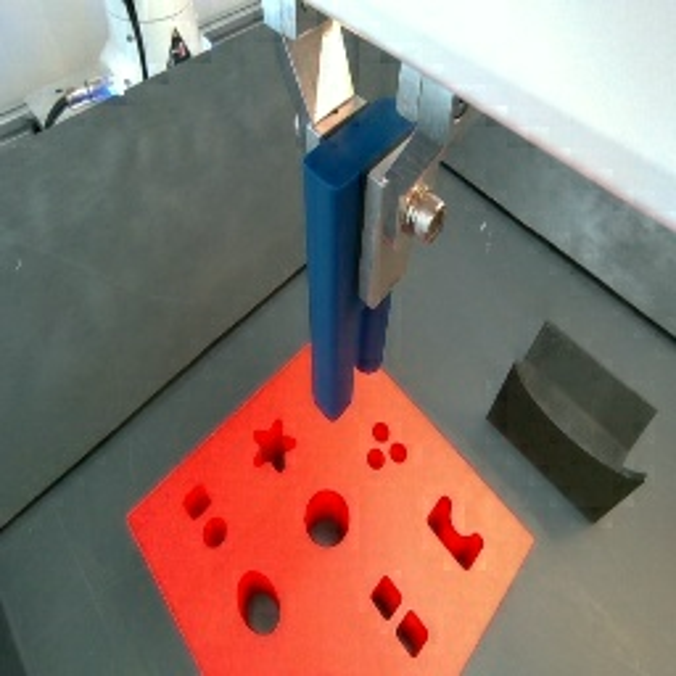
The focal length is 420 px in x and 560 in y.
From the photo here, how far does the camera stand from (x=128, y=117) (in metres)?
0.398

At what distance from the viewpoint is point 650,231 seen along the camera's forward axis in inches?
19.03

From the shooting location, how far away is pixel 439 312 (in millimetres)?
495

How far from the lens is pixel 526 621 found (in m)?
0.342

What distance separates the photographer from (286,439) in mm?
362

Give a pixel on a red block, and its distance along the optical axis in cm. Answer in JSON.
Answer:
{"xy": [212, 518], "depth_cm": 32.5}

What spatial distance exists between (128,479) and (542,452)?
39.4cm

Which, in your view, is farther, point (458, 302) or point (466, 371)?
point (458, 302)

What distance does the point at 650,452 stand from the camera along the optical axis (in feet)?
1.370

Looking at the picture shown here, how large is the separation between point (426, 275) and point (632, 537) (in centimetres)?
29.2

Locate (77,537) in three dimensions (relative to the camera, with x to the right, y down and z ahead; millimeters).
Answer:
(-223, 130, 362)

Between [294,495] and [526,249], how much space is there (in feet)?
1.343

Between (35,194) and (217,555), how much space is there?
28.4cm

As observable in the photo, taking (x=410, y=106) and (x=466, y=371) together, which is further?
(x=466, y=371)

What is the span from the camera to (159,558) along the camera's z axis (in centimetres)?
30.9

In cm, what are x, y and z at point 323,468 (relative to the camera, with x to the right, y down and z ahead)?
(-0.5, 8.0, 34.6)

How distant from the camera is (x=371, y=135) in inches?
5.06

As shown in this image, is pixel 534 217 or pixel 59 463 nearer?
pixel 59 463
